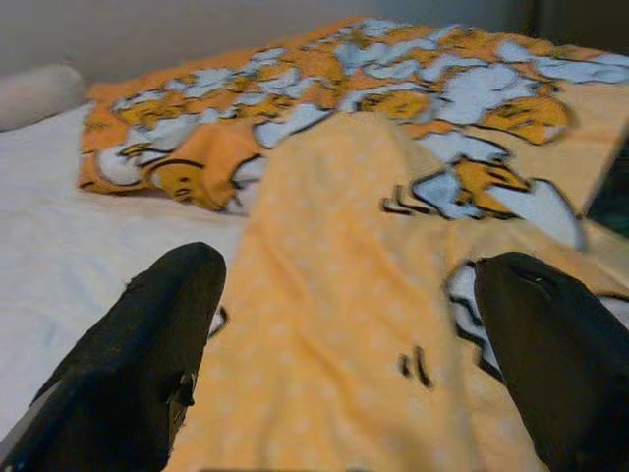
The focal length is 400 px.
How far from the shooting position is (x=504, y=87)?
610 mm

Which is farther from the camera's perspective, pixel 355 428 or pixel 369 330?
pixel 369 330

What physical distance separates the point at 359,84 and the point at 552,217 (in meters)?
0.503

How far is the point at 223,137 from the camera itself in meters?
0.490

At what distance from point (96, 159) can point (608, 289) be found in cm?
62.4

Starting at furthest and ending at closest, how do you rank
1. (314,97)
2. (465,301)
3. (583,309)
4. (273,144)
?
(314,97) > (273,144) > (465,301) > (583,309)

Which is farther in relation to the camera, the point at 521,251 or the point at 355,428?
the point at 521,251

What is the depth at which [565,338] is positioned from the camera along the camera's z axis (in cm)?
6.8

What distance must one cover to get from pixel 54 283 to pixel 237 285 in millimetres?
254

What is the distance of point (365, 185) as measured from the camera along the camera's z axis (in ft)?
1.232

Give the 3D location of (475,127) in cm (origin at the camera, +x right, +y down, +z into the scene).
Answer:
(20.6, -14.4, 52.4)

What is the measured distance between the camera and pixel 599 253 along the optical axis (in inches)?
12.89

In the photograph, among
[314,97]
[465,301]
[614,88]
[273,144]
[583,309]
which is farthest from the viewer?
[314,97]

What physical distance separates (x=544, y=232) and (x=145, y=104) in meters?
0.870

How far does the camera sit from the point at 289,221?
14.84 inches

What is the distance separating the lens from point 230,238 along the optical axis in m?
0.457

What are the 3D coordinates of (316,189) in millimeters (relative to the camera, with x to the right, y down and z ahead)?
(0, -47, 390)

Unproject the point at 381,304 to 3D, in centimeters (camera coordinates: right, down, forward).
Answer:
(4.6, 4.7, 28.7)

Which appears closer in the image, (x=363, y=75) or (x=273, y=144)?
(x=273, y=144)

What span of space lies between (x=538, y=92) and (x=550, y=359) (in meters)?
0.610

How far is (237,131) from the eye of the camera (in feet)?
1.633

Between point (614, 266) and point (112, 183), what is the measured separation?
0.592 meters

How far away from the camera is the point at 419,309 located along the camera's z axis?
274 millimetres
